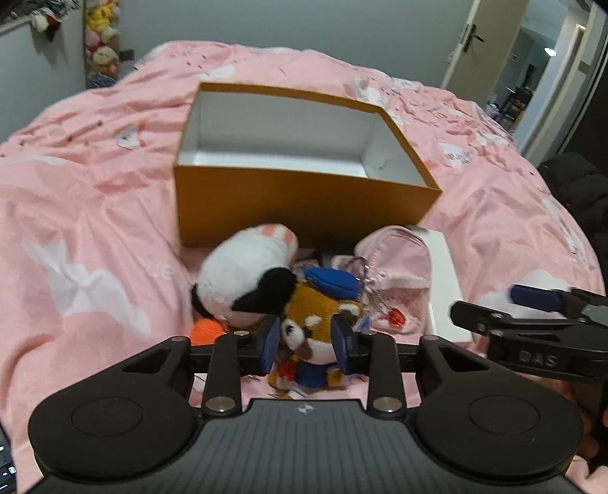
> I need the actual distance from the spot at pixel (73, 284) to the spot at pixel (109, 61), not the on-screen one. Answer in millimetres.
2031 millimetres
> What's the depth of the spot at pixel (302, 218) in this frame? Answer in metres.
0.309 metres
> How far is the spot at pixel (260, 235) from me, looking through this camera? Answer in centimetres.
25.5 centimetres
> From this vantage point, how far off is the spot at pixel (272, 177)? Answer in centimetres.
25.8 centimetres
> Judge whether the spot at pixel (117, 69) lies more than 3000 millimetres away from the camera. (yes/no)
No
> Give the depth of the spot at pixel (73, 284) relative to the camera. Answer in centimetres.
18.3 centimetres
